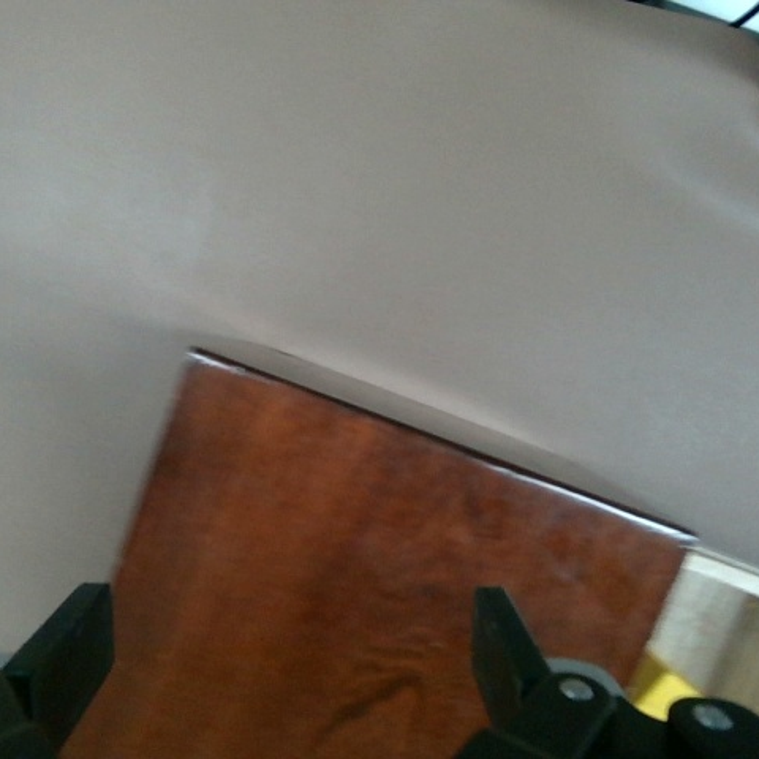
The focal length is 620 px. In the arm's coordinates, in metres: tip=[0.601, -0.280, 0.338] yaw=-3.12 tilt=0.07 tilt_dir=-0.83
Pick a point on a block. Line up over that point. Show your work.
Block: at (657, 683)
Going straight down, the gripper lands at: (323, 504)
Error right in the picture ≈ 0.190 m
Error up in the picture ≈ -0.125 m
Picture right, in the arm's axes = (cos(yaw), sin(yaw)) = (cos(-3.12), sin(-3.12)) = (-1.000, -0.022)
Picture up, in the arm's axes = (-sin(yaw), cos(yaw)) = (0.022, -1.000)
Move = error right × picture right + error up × picture up = 0.190 × (-1.000, -0.022) + (-0.125) × (0.022, -1.000) = (-0.193, 0.121) m
New position = tip + move = (0.601, -0.280) + (-0.193, 0.121) = (0.408, -0.159) m
Distance to move = √((-0.193)² + 0.121²) = 0.228 m
Lined up before moving (within 0.02 m)? 0.228 ≥ 0.02, so no
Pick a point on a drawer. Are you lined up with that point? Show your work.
Drawer: at (751, 620)
Going straight down, the gripper lands at: (323, 504)
Error right in the picture ≈ 0.260 m
Error up in the picture ≈ -0.099 m
Picture right, in the arm's axes = (cos(yaw), sin(yaw)) = (cos(-3.12), sin(-3.12)) = (-1.000, -0.022)
Picture up, in the arm's axes = (-sin(yaw), cos(yaw)) = (0.022, -1.000)
Move = error right × picture right + error up × picture up = 0.260 × (-1.000, -0.022) + (-0.099) × (0.022, -1.000) = (-0.262, 0.093) m
New position = tip + move = (0.601, -0.280) + (-0.262, 0.093) = (0.339, -0.187) m
Distance to move = √((-0.262)² + 0.093²) = 0.278 m
Lined up (within 0.02 m)? 0.278 ≥ 0.02, so no
